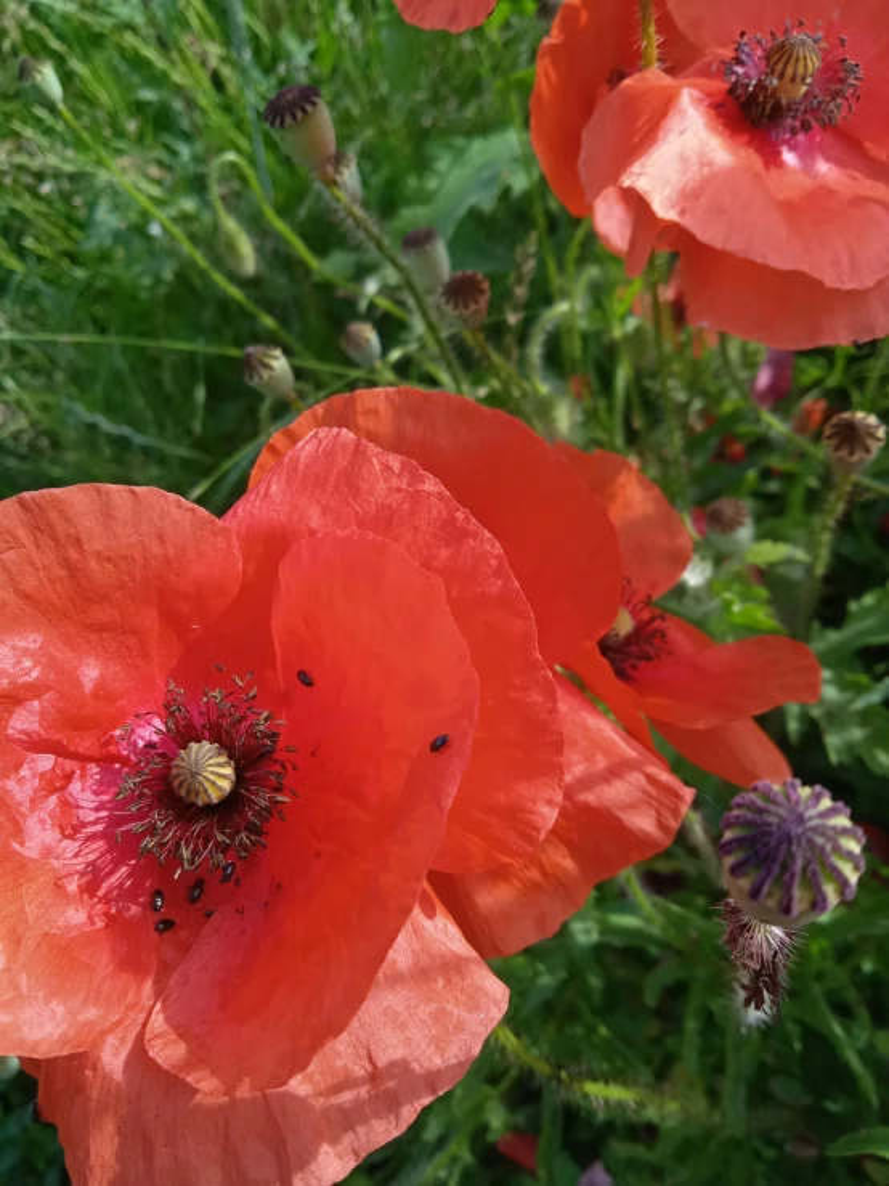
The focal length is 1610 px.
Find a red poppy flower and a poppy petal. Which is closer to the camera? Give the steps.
Red poppy flower: at (677, 650), depth ≈ 20.6 cm
Poppy petal: at (334, 819), depth ≈ 16.2 cm
Comparison: 16.2 < 20.6
Answer: poppy petal
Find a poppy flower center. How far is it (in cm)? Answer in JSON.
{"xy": [206, 777], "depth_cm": 15.9}
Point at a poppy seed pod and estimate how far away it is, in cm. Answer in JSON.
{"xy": [790, 852], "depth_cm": 15.6}
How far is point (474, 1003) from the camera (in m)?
0.152
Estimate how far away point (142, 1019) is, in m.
0.157
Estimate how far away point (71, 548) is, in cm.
15.7
